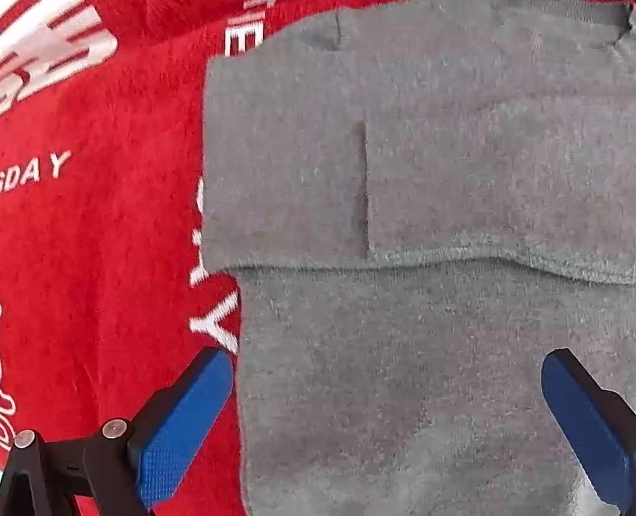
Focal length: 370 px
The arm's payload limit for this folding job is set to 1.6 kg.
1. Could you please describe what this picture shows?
A partly folded grey garment lies on a red cloth with white lettering, with two open blue-padded gripper fingers at the lower edges of the view.
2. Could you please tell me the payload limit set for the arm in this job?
The payload limit is 1.6 kg.
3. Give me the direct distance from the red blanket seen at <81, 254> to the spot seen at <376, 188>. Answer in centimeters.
24.8
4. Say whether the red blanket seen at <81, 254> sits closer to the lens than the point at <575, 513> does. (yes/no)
No
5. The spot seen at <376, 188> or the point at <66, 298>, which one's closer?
spot seen at <376, 188>
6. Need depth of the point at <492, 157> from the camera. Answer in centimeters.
17.3
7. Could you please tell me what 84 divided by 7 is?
84 divided by 7 is 12.
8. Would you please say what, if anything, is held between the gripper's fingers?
The gripper is not holding anything between its fingers, which are open.
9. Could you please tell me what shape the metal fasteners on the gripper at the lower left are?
The metal fasteners are round.
